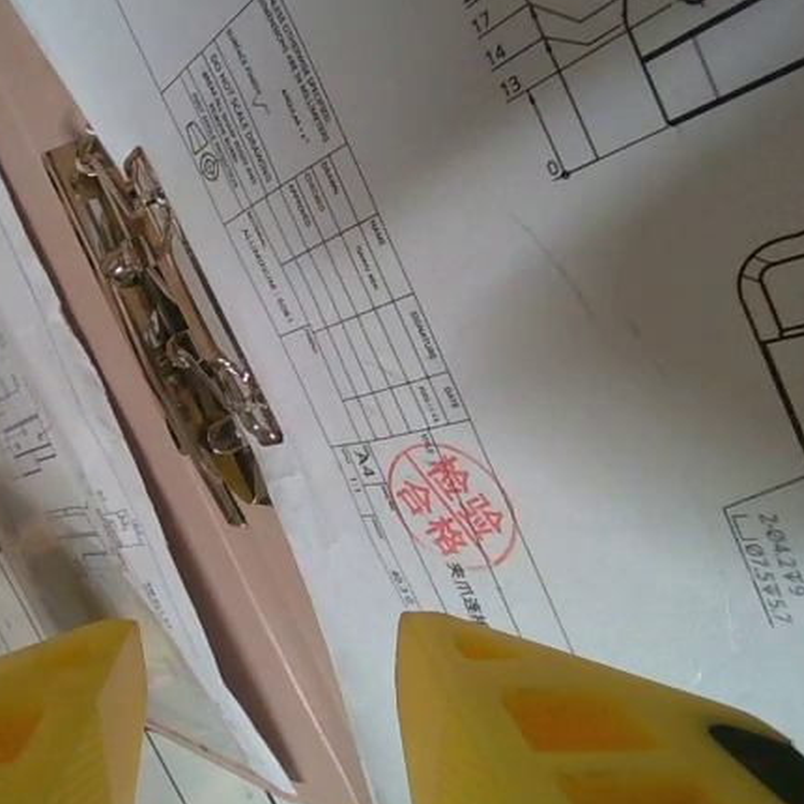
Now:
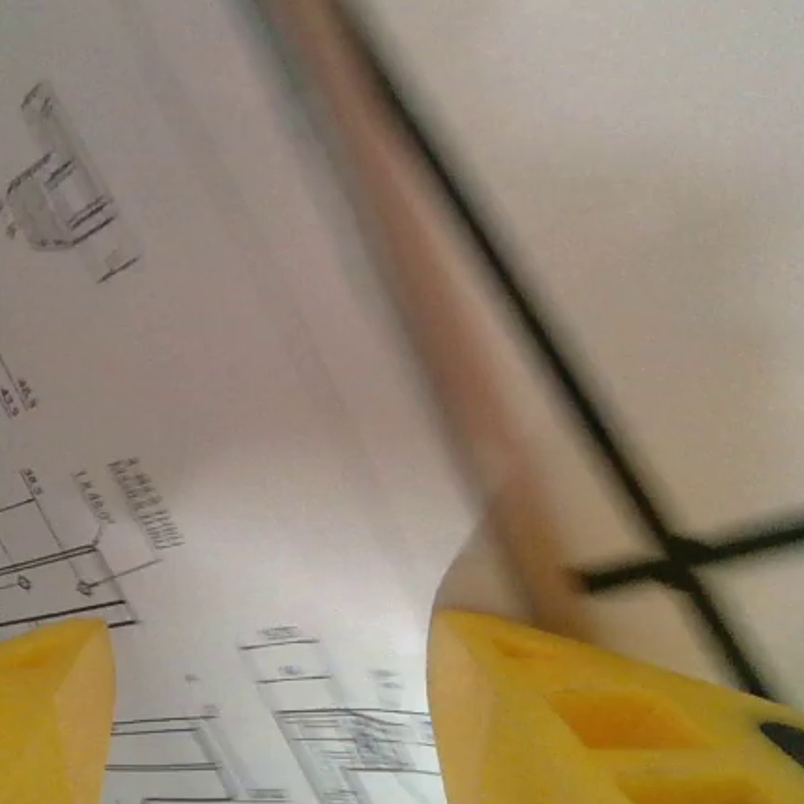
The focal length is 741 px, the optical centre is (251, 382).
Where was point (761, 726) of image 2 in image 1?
on the gripper
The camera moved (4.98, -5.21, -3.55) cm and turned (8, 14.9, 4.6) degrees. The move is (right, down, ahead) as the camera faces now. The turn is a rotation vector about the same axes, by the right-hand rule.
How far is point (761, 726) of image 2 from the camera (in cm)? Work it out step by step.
Match in image 1: it moves with the camera, so can't triangulate
Depth by eye ≈ 6.1 cm
